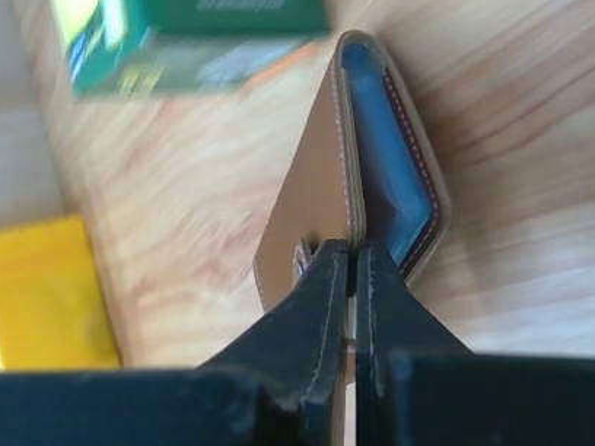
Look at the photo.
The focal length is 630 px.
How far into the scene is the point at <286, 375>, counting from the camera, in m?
Roughly 0.074 metres.
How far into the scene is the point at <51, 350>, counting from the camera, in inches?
18.0 inches, roughly.
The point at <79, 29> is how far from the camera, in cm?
It's 20.6 centimetres away.
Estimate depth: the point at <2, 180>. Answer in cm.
That's 50.6 centimetres.
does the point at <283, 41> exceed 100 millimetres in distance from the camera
Yep
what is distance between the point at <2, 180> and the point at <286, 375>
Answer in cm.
I get 49.1 centimetres.
